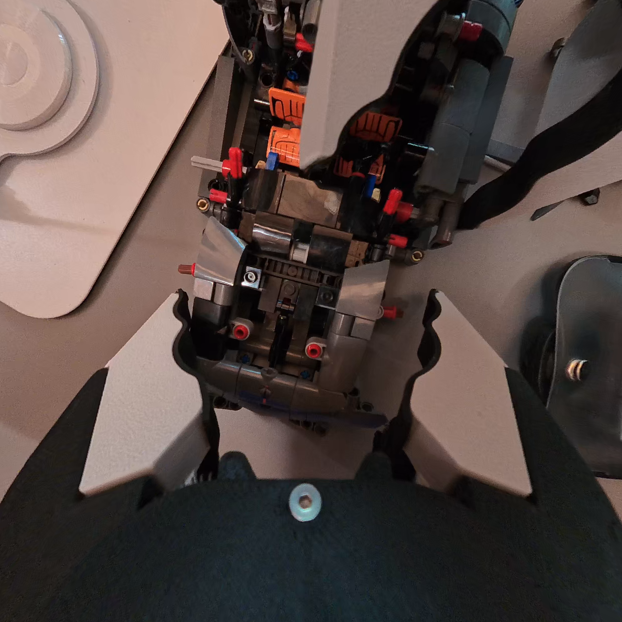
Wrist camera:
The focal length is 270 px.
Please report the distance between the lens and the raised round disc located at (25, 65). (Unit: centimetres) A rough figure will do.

14 cm

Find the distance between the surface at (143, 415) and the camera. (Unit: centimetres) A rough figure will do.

7 cm

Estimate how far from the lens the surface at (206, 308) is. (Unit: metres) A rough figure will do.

0.11 m

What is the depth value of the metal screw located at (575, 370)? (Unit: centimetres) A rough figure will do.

13 cm

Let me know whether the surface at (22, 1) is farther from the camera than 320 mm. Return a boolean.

False

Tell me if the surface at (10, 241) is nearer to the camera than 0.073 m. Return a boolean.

False

